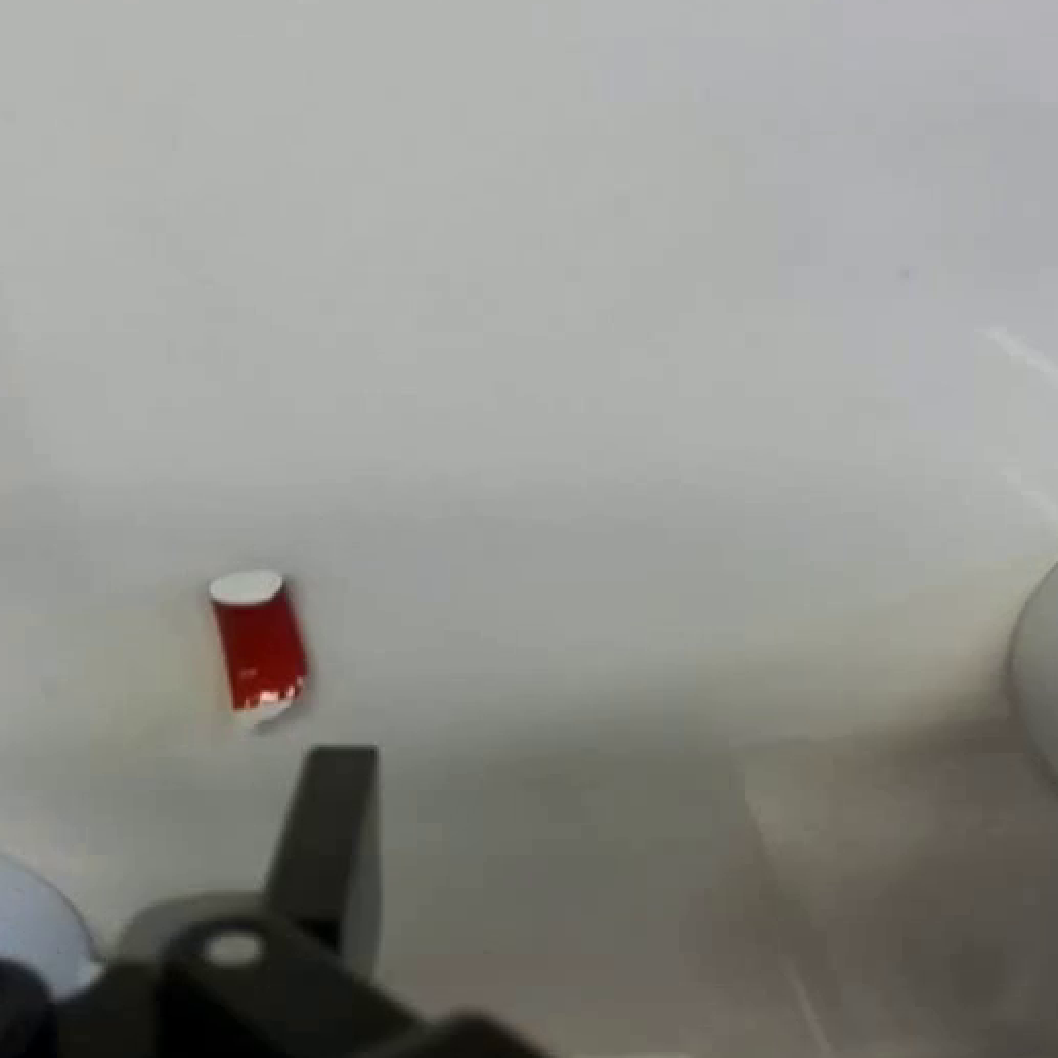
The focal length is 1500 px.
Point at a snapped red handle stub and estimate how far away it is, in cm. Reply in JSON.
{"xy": [250, 598], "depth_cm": 32.7}
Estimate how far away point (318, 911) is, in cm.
12.5
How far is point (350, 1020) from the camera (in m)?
0.104
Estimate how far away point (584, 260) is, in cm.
30.0
